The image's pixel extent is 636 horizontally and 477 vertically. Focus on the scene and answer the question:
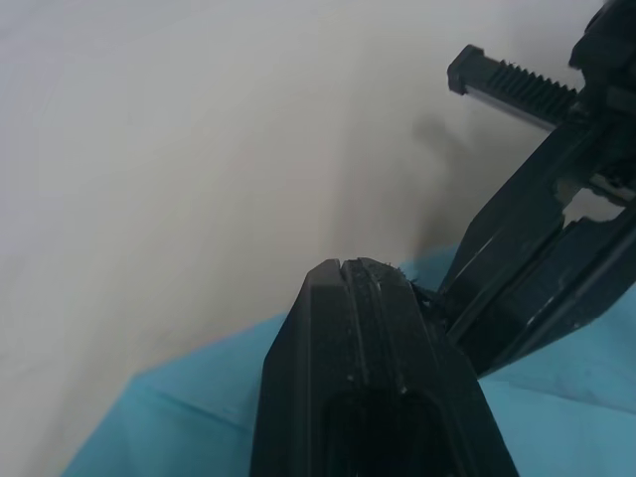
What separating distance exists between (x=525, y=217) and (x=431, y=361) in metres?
0.042

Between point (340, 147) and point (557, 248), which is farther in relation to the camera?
point (340, 147)

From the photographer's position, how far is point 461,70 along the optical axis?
5.27 inches

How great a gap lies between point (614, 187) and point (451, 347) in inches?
2.92

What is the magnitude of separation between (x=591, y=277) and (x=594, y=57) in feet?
0.182

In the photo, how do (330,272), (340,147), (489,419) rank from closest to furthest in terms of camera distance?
(489,419) → (330,272) → (340,147)

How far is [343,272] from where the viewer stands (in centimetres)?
7.7

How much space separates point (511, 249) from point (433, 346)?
0.032 m

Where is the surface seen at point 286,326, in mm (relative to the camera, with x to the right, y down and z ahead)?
(-6, 16, 71)

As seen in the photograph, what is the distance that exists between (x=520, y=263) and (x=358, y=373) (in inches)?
1.69

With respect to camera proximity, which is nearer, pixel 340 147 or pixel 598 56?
pixel 598 56

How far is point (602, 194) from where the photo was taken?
0.107m

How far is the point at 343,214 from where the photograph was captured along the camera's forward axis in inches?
5.79

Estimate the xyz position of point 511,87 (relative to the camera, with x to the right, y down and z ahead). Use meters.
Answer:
(0.062, -0.049, 0.125)

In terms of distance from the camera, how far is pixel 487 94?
130 millimetres

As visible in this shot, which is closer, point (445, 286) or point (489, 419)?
point (489, 419)

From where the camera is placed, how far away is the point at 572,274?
76 millimetres

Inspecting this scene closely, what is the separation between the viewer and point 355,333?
0.204 ft

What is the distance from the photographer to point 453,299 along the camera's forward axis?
0.083 m

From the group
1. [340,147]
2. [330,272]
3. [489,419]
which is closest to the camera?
[489,419]

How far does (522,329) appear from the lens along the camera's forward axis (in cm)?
7.2

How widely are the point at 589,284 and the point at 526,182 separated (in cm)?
2.6

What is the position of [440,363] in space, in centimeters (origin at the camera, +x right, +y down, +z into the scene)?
(1.9, 1.9, 6.0)
